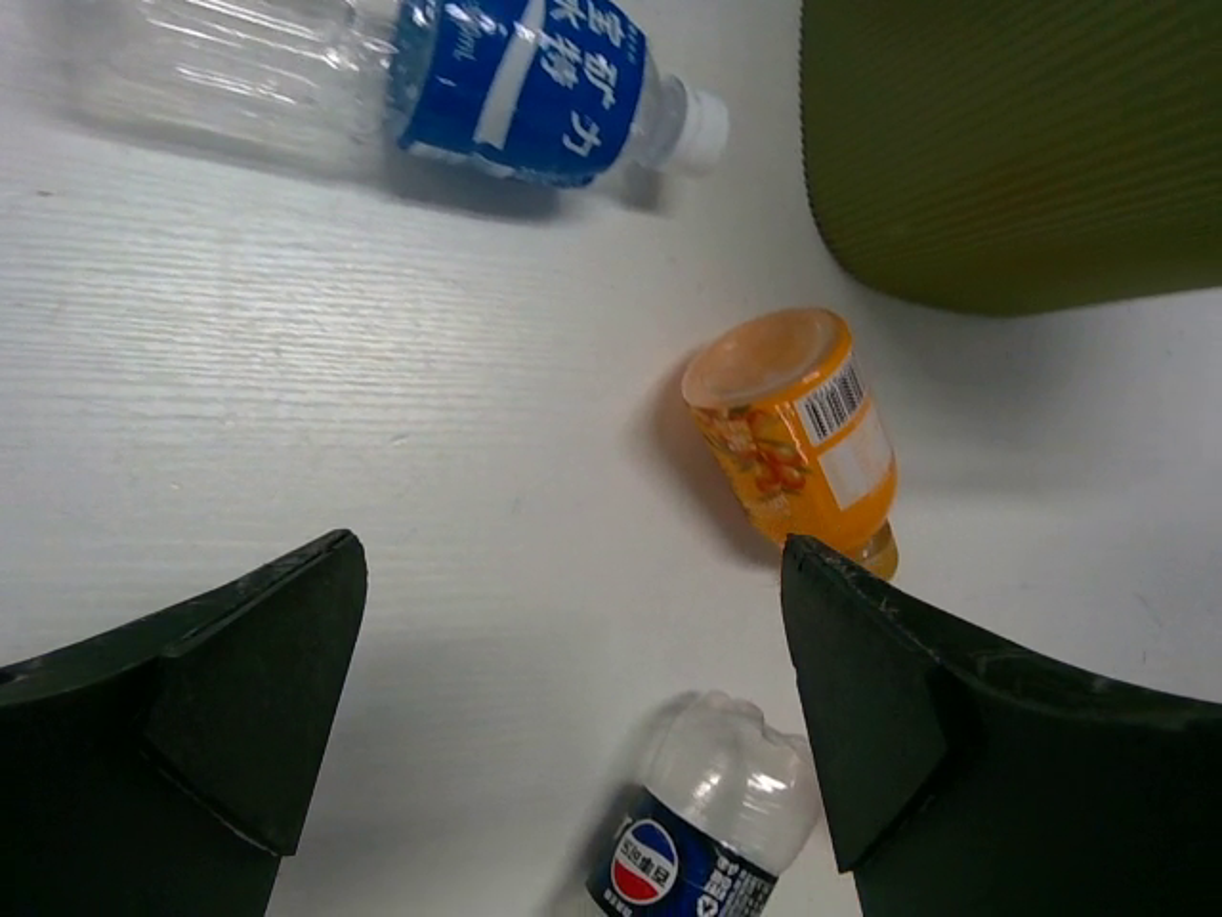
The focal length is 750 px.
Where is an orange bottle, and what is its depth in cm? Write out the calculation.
Pixel: (778, 396)
Endpoints: (732, 481), (881, 427)
Apparent size = √((881 - 732)² + (481 - 427)²) = 158 px
Physical size ≈ 5.7 cm
Distance from the camera = focal length · physical size / apparent size = 750 · 5.7 / 158 = 27.1 cm
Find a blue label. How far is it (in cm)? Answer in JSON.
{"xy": [663, 868], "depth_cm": 25.0}
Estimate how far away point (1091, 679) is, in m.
0.08
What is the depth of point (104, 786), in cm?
7.3
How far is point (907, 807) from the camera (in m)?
0.09
